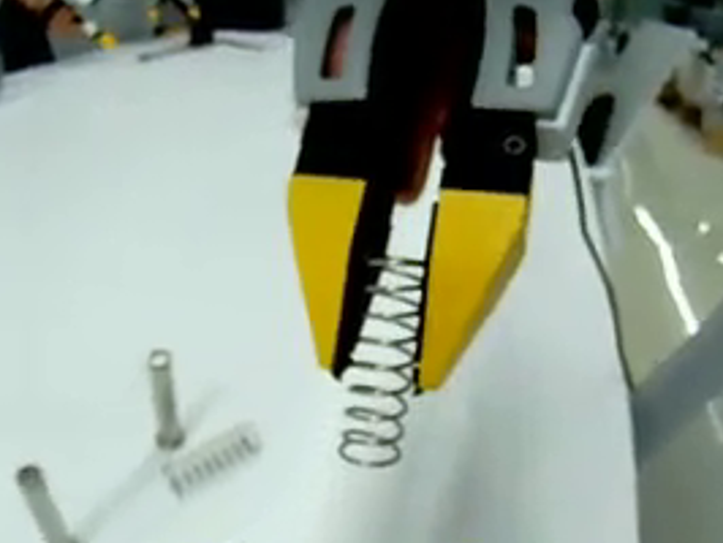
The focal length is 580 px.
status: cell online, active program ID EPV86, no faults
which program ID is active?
The active program ID is EPV86.
Who's closer to the camera, point (354, 528) or point (504, 435)?
point (354, 528)
From the loose spring located at (216, 460), how far is point (14, 498) in centimetres?
10.6
Looking at this photo, is point (14, 536) or point (55, 397) farther from where the picture was taken?
point (55, 397)
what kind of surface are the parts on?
They're on a plain white surface.
which is deeper the loose spring located at (216, 460) or point (702, 204)
point (702, 204)
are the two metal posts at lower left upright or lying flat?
Upright
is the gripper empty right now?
No, it's holding a spring.
